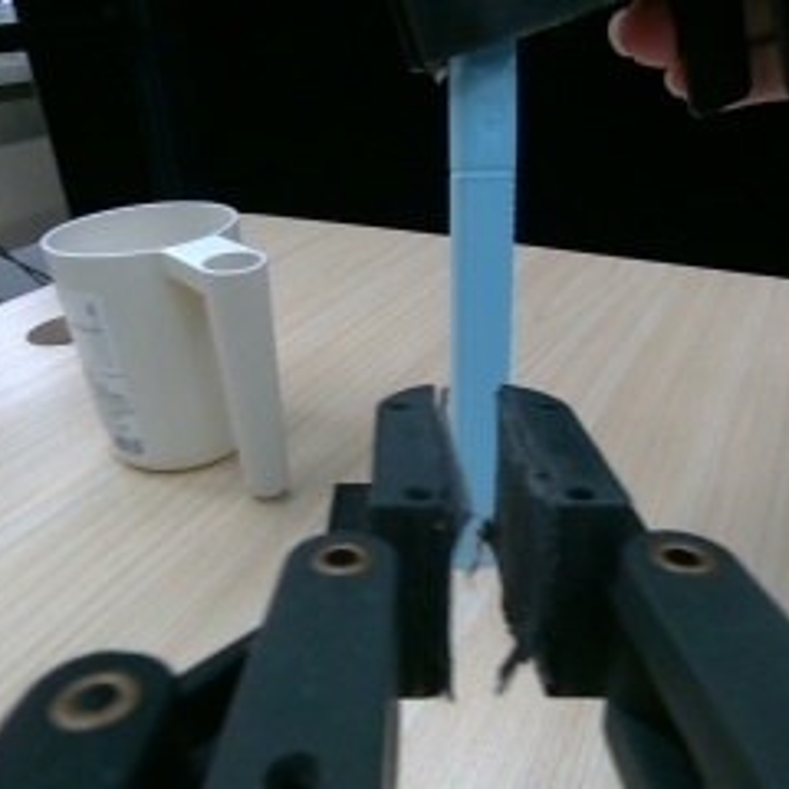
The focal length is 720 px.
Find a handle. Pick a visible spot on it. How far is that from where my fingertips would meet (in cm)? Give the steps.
Where the fingertips would meet: pixel (472, 442), depth ≈ 11.4 cm
Handle: pixel (218, 267), depth ≈ 24.6 cm
Ahead = object depth − fingertip depth = 24.6 − 11.4 = 13.2 cm
Right of the fingertips ≈ -7.6 cm
Down from the fingertips ≈ -5.1 cm
Total distance = √(ahead² + right² + down²) = √(13.2² + (-7.6)² + (-5.1)²) = 16.1 cm
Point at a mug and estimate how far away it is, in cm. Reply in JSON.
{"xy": [162, 284], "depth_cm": 25.9}
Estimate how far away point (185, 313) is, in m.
0.268
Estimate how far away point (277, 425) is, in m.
0.271
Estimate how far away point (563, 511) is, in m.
0.075
